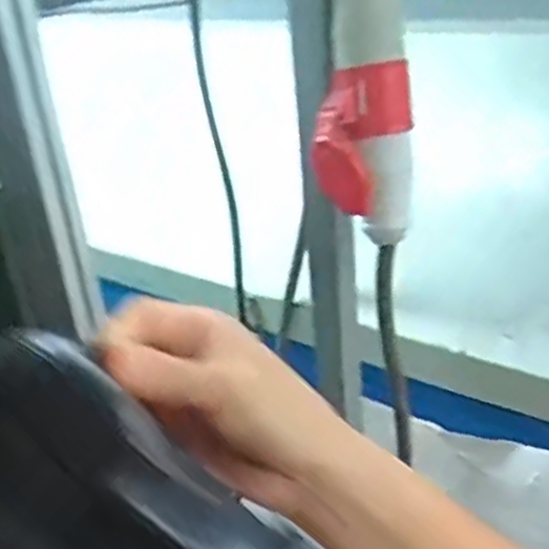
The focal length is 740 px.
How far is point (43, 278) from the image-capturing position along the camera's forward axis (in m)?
0.544

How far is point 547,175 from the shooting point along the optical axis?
116.5cm

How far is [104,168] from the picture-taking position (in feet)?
2.919

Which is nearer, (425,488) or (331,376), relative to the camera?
(425,488)

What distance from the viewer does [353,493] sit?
317mm

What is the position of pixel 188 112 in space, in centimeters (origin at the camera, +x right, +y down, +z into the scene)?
(-8.6, -16.0, 74.7)

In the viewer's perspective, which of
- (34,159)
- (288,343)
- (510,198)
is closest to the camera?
(34,159)

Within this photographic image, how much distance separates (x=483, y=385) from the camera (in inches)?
28.83

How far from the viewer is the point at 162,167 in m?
0.840

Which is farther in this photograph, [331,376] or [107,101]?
[107,101]

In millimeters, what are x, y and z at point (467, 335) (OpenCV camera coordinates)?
(183, 58, 700)

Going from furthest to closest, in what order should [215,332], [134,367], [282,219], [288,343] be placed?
1. [288,343]
2. [282,219]
3. [215,332]
4. [134,367]

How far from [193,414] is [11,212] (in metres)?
0.298

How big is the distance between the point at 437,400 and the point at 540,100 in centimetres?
43.2

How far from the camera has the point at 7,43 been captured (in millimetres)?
455

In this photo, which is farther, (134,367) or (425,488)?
(425,488)

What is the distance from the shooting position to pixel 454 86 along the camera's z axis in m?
1.095

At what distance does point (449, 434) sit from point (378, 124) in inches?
14.59

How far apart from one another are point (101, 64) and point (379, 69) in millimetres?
378

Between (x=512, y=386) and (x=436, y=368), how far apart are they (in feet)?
0.267

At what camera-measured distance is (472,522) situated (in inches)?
13.27

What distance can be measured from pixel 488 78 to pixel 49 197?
70.3cm

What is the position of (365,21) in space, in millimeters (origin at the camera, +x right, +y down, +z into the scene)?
(61, -168, 507)
